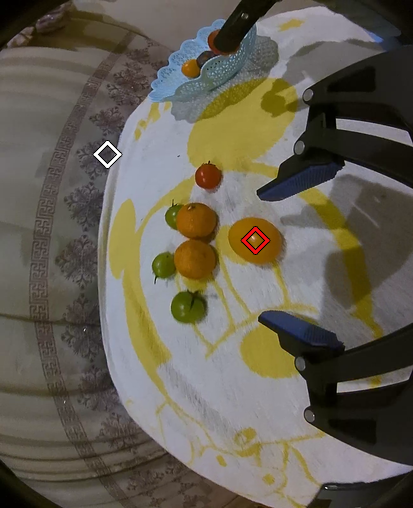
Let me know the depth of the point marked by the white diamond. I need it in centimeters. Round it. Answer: 49
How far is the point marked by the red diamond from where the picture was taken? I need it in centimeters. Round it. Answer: 13
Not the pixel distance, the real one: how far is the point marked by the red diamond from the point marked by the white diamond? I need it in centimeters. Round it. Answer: 58
